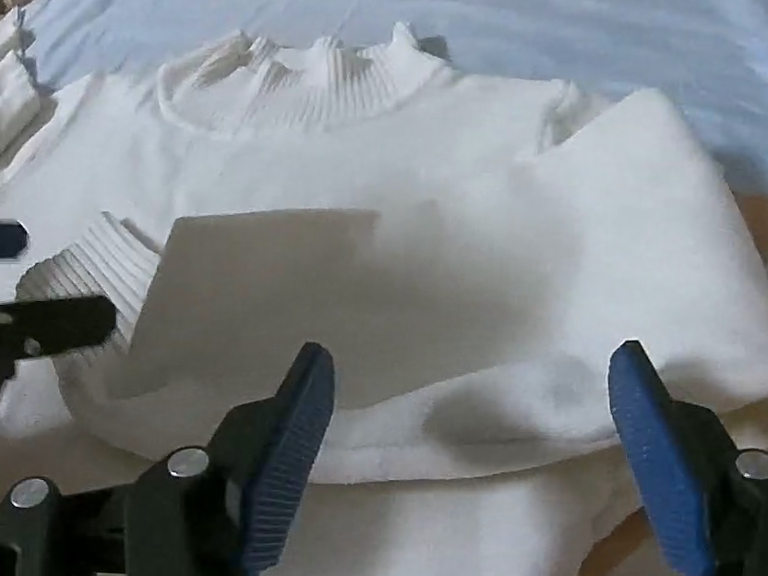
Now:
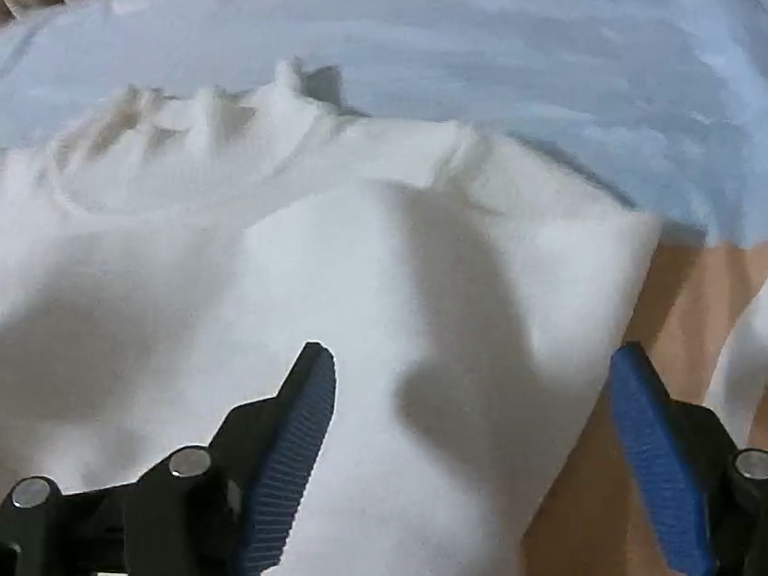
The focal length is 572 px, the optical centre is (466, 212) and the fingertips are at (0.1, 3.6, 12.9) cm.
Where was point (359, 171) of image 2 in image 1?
[473, 111]
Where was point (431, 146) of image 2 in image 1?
[539, 96]
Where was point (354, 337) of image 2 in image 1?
[452, 256]
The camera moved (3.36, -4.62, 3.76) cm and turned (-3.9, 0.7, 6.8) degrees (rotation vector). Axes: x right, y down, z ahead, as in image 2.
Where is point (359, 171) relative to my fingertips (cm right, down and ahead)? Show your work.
Match in image 1: (473, 111)
Lens distortion: small
Without the rotation = (473, 111) rotated by (3.9, -0.7, -6.8) degrees = (452, 71)
Shift in y = 71 - 171 = -100 px
Pixels from centre = 71 - 212 = -141 px
Depth = (focal length * move down - pixels from centre * move ahead) / shift = (572 * (-4.62) - (-141) * 3.76) / (-100) = (-2642.64 - (-530.16)) / (-100) = -2112.48 / (-100) = 21.1 cm
Right of the camera = (x - centre x) * depth / focal length = (359 - 466) * 21.1 / 572 = -3.9 cm
Down from the camera = (y - centre y) * depth / focal length = (171 - 212) * 21.1 / 572 = -1.5 cm
From the fingertips = (right, down, depth) - fingertips = (-3.9, -1.5, 21.1) - (0.1, 3.6, 12.9) = (-4.0, -5.1, 8.2) cm
Between the fingers? no
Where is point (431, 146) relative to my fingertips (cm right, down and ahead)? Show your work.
Match in image 1: (539, 96)
Lens distortion: small
Without the rotation = (539, 96) rotated by (3.9, -0.7, -6.8) degrees = (516, 48)
Shift in y = 48 - 146 = -98 px
Pixels from centre = 48 - 212 = -164 px
Depth = (focal length * move down - pixels from centre * move ahead) / shift = (572 * (-4.62) - (-164) * 3.76) / (-98) = (-2642.64 - (-616.64)) / (-98) = -2026 / (-98) = 20.7 cm
Right of the camera = (x - centre x) * depth / focal length = (431 - 466) * 20.7 / 572 = -1.3 cm
Down from the camera = (y - centre y) * depth / focal length = (146 - 212) * 20.7 / 572 = -2.4 cm
From the fingertips = (right, down, depth) - fingertips = (-1.3, -2.4, 20.7) - (0.1, 3.6, 12.9) = (-1.4, -6.0, 7.8) cm
Between the fingers? no
